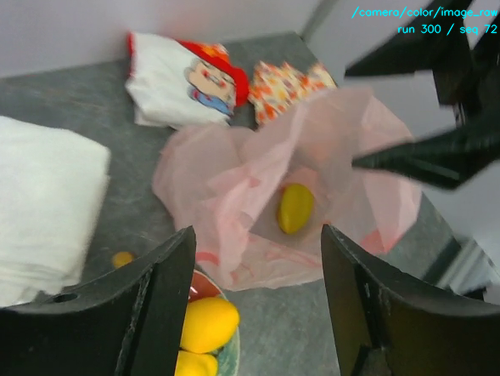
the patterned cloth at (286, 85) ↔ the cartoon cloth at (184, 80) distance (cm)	26.2
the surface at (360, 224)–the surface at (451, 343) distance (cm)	42.5
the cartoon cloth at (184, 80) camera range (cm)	62.6
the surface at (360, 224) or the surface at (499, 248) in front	surface at (360, 224)
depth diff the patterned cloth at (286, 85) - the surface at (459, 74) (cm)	52.8
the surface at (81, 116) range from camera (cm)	56.2
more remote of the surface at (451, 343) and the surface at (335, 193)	surface at (335, 193)
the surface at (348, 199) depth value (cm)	50.5
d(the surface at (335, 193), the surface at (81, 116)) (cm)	46.4
